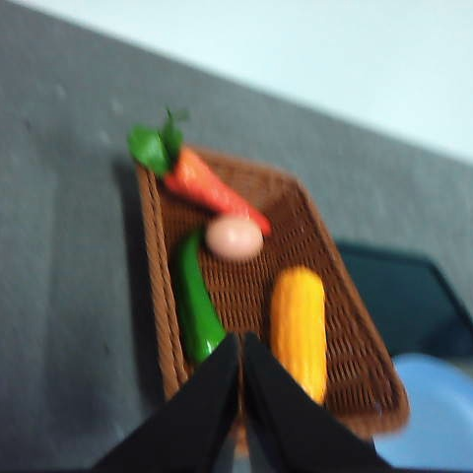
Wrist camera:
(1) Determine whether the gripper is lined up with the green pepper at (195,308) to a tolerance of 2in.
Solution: no
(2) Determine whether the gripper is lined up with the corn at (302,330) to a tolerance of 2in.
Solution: no
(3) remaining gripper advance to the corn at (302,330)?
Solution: 20.4cm
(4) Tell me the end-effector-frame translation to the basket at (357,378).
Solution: right by 9.5cm / down by 17.0cm / forward by 20.2cm
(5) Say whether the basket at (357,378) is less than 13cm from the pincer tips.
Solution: no
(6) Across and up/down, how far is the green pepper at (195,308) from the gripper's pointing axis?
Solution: left by 3.6cm / down by 9.9cm
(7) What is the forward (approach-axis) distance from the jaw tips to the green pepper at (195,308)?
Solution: 19.4cm
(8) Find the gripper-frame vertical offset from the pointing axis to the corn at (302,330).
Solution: down by 12.5cm
